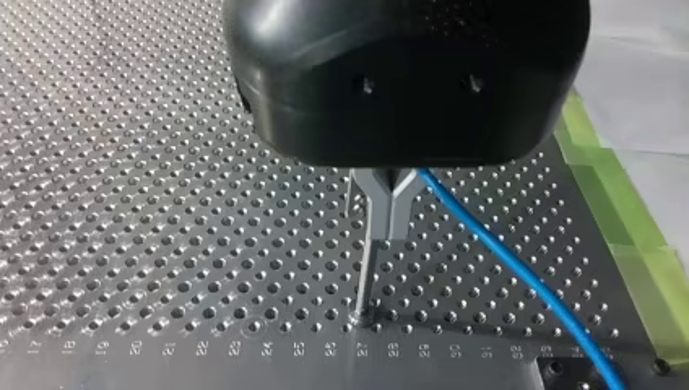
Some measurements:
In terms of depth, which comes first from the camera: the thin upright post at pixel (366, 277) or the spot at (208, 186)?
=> The thin upright post at pixel (366, 277).
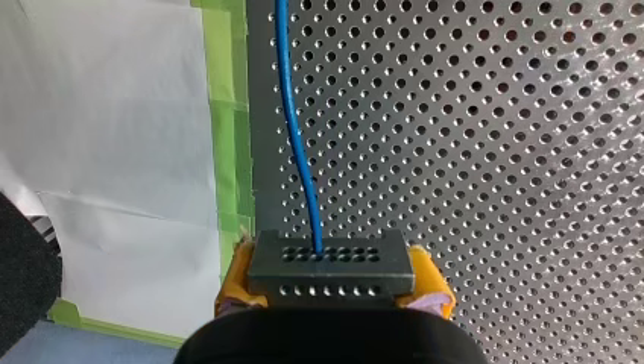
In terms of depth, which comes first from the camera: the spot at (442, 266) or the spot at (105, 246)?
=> The spot at (442, 266).
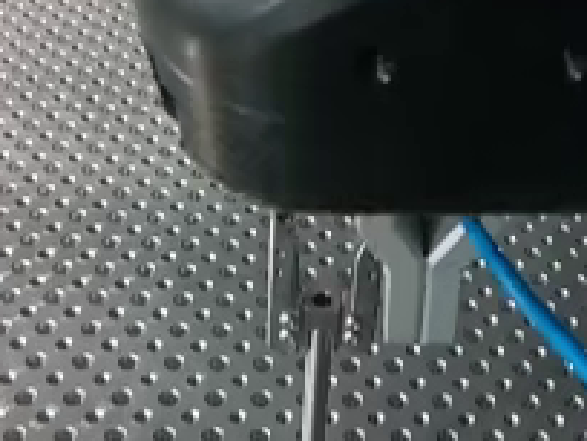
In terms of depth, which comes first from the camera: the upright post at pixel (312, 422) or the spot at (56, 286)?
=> The upright post at pixel (312, 422).
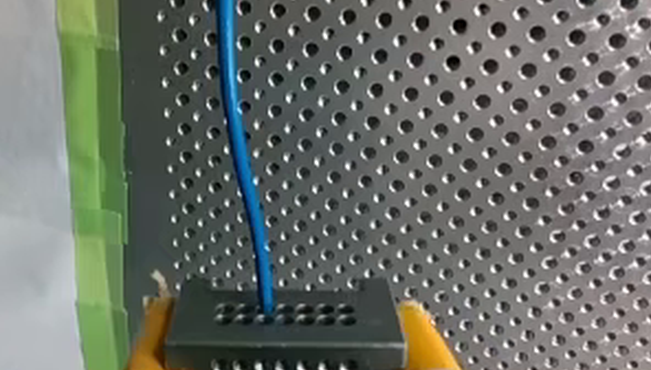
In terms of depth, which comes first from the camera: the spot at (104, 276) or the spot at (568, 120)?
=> The spot at (568, 120).
